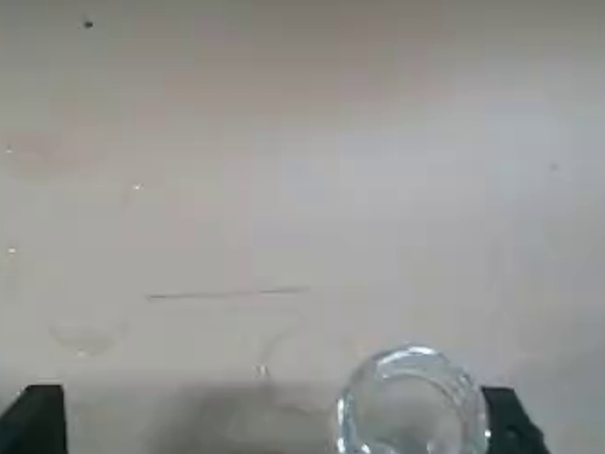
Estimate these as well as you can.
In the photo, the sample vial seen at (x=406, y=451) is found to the right of the gripper.
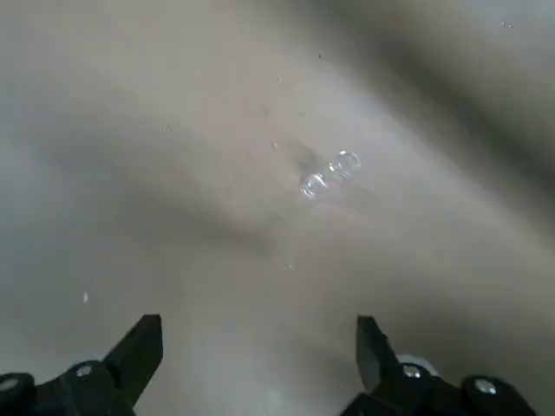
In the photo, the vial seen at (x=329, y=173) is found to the right of the gripper.
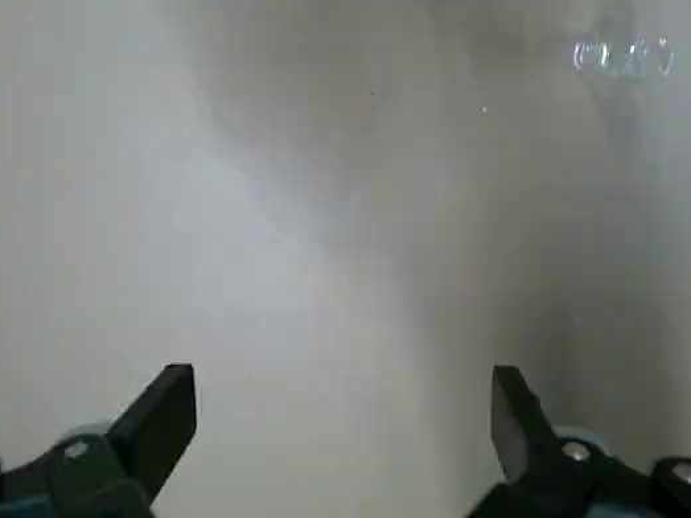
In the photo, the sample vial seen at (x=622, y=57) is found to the right of the gripper.
